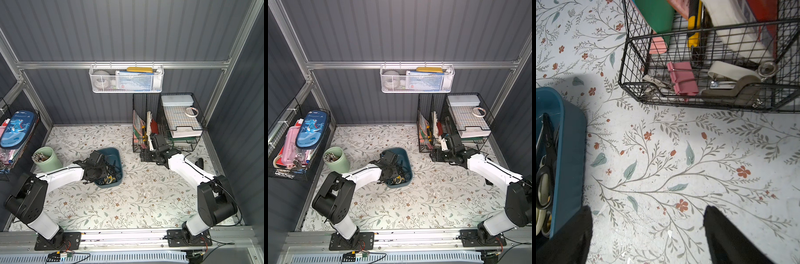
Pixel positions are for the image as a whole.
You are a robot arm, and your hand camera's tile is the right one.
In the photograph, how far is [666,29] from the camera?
224 mm

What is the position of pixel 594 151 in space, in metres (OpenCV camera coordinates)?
(-0.134, 0.033, 0.252)

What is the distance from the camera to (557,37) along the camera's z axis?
31.5 centimetres

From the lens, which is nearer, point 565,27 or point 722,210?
point 722,210

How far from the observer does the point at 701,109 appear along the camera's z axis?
22.9 centimetres

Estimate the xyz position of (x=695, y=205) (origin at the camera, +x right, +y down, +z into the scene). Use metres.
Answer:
(0.036, 0.094, 0.211)

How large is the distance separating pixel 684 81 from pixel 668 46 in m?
0.076

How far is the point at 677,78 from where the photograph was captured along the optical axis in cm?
20.8

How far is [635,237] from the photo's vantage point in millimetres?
217

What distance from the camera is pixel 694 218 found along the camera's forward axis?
0.208 m

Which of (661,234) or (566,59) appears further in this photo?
(566,59)

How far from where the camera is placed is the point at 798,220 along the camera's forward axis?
0.626 ft

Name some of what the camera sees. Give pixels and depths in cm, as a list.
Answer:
- pink binder clip (683,77): 21.0 cm
- tub (570,159): 20.3 cm

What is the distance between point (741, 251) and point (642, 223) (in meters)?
0.186

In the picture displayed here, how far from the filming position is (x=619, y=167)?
0.238 m

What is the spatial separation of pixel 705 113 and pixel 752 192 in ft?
0.368

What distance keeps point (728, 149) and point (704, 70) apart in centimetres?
11.2

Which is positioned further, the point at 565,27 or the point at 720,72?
the point at 565,27
